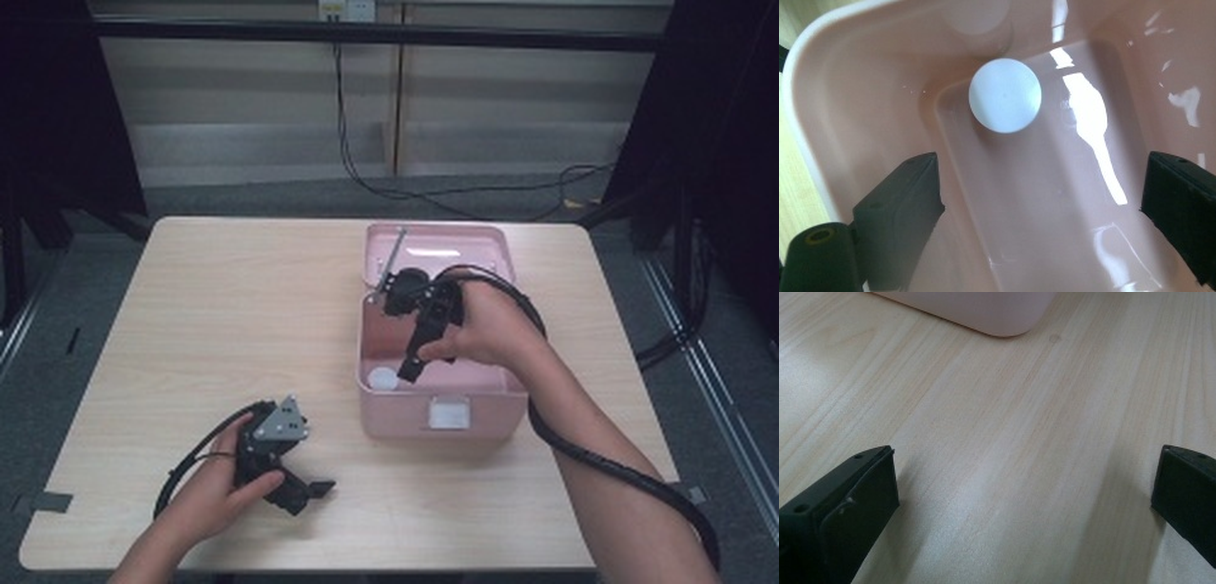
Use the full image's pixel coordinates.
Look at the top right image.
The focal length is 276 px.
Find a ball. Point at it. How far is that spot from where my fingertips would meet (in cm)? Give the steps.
Where the fingertips would meet: pixel (1038, 167), depth ≈ 11.2 cm
Ball: pixel (1004, 94), depth ≈ 15.1 cm
Ahead = object depth - fingertip depth = 15.1 - 11.2 = 3.9 cm
Right of the fingertips ≈ -1.6 cm
Down from the fingertips ≈ -3.7 cm
Straight-line distance = √(ahead² + right² + down²) = √(3.9² + (-1.6)² + (-3.7)²) = 5.6 cm
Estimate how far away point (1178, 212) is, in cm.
8.1
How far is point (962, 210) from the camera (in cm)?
21.5
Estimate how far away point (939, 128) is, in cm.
20.9
